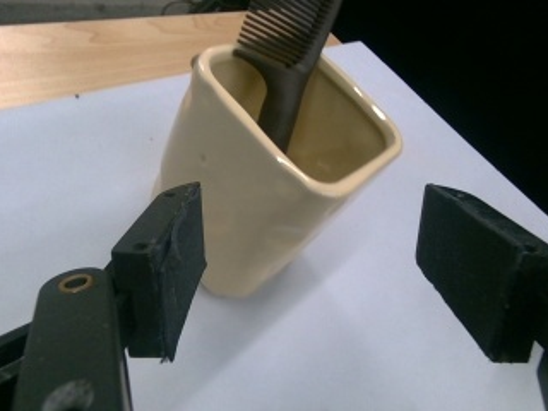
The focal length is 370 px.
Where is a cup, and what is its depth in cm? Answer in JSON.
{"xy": [274, 192], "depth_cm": 13.7}
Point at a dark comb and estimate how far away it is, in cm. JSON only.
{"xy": [288, 24], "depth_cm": 17.3}
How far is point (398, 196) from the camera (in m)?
0.344
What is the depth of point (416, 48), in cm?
109.0
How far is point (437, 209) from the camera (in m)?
0.100
